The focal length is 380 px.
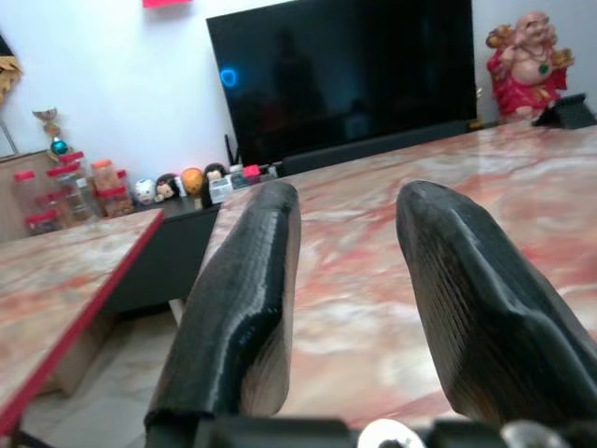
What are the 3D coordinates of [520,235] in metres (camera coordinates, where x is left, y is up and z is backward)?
(-0.245, -0.016, -0.411)

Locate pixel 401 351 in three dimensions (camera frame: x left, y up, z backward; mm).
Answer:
(-80, -100, -289)

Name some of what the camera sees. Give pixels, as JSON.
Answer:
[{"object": "television", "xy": [345, 76]}]

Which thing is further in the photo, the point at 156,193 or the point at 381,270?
the point at 156,193

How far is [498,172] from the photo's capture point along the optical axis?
0.62 m

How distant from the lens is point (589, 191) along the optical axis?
477 mm

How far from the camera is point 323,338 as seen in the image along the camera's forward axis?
12.72 inches

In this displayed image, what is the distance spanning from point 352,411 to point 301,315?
0.12 metres

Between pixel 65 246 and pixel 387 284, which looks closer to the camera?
pixel 387 284

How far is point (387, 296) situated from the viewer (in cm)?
36.1

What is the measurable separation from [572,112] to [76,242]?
1.10 m

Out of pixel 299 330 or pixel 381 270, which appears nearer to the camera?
pixel 299 330

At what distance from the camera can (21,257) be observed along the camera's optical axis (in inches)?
31.09

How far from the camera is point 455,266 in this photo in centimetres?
6.5

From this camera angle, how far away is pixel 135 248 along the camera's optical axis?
711 mm

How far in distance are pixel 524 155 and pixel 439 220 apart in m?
0.72

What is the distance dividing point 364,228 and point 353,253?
77mm

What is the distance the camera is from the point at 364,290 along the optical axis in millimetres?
378
